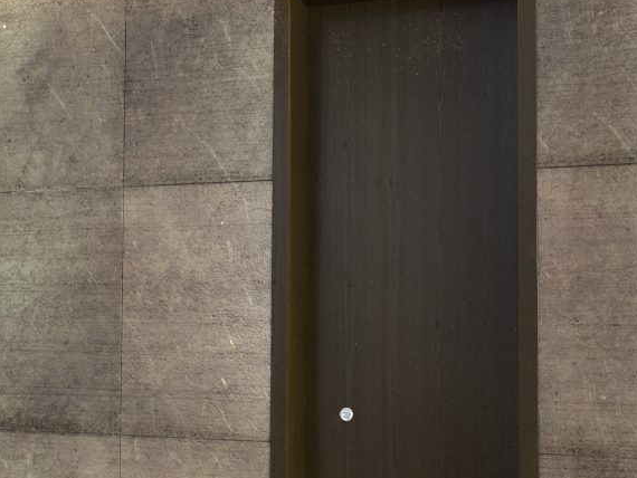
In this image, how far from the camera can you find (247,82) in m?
3.90

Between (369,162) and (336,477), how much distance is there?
126 centimetres

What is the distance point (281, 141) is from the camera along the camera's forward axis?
383cm

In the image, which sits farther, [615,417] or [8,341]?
[8,341]

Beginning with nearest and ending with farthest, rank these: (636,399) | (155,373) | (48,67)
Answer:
(636,399) → (155,373) → (48,67)

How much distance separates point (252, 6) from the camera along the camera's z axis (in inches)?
154

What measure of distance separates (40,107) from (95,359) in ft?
3.57

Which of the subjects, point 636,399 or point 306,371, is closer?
point 636,399

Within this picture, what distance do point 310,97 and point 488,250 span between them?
961 millimetres

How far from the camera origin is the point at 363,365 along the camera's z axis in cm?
390

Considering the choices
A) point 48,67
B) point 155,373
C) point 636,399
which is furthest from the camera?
point 48,67

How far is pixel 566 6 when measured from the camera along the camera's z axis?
3.57m

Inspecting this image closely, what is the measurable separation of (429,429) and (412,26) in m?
1.58

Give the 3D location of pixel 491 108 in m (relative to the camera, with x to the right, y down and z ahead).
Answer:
(0.66, -0.50, 3.85)

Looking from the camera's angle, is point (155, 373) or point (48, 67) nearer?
point (155, 373)

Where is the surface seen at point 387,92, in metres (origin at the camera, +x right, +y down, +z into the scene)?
(0.27, -0.58, 3.98)

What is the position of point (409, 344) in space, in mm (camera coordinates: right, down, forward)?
(354, 412, 3857)

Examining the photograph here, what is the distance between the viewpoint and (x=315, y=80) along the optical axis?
407cm

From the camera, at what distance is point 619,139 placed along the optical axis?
3472 millimetres

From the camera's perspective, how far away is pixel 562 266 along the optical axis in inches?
137

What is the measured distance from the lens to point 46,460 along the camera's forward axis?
13.2ft

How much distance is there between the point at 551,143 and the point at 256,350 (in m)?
1.33

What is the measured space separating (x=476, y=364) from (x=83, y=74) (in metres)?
1.99
